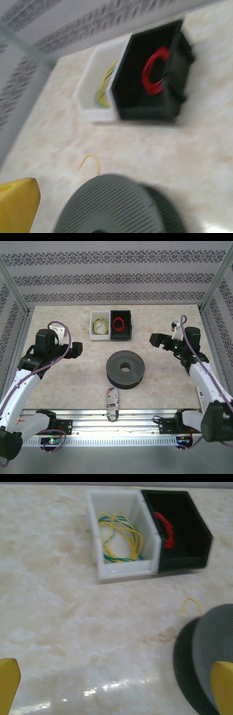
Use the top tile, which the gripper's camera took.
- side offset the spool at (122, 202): 1.9 centimetres to the left
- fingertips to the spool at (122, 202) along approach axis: 11.3 centimetres
